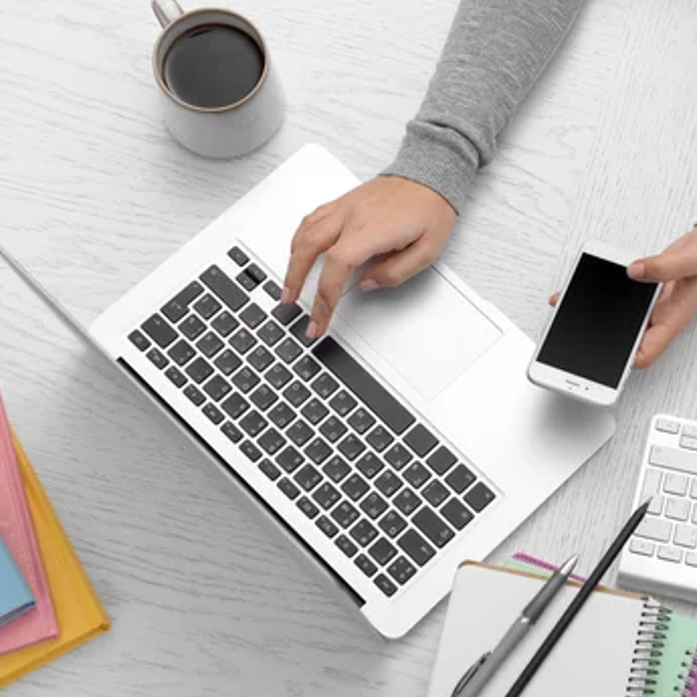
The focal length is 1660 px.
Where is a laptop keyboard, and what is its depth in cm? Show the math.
Position in the image: (312, 421)
Edge pixels: (174, 295), (445, 546)
Size in the image = sqrt((445 - 174)^2 + (546 - 295)^2) = 369 px
True size ≈ 25.8 cm
Depth = focal length * true size / size in the image = 1660 * 25.8 / 369 = 116.1 cm
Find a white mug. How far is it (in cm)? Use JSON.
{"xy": [227, 118], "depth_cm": 117.3}
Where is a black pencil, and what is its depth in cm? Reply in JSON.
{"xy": [566, 619], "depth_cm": 110.2}
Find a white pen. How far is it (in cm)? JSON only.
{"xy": [506, 643], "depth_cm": 110.1}
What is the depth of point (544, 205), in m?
1.225
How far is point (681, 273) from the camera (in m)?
1.159
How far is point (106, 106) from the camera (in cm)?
124.0
